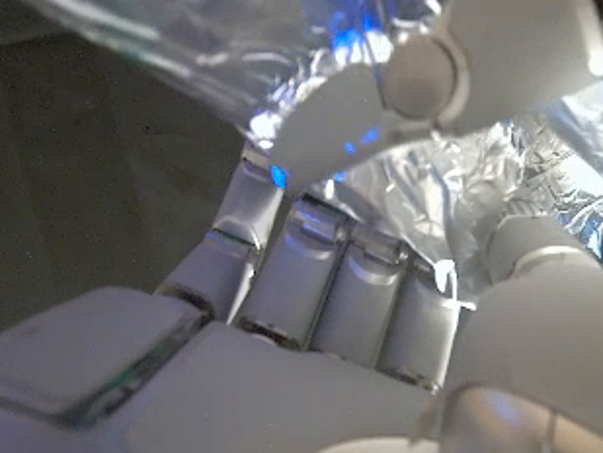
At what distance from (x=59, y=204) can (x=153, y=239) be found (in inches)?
3.51

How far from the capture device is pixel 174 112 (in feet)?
1.513

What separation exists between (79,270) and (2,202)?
0.087m

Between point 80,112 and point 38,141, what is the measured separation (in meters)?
0.047

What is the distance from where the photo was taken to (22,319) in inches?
19.35

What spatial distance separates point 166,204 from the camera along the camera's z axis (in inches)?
18.58

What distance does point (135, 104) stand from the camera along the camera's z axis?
0.460 m

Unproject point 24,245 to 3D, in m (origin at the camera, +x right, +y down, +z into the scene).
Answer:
(-0.266, 0.019, 0.479)

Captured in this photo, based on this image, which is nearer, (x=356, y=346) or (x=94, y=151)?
(x=356, y=346)

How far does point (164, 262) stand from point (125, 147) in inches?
4.35

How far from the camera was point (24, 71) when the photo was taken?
18.01 inches

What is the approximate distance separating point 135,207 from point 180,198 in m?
0.044

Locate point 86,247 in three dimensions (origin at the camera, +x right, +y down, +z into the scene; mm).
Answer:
(-209, 21, 478)

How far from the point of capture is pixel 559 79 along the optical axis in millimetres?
72

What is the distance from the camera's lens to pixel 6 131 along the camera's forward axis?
1.525 feet

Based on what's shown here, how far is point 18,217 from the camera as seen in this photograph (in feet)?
1.560

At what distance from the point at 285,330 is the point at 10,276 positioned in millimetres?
471

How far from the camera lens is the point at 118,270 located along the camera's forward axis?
1.580 feet

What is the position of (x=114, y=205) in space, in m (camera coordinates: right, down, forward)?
(-0.180, -0.017, 0.472)
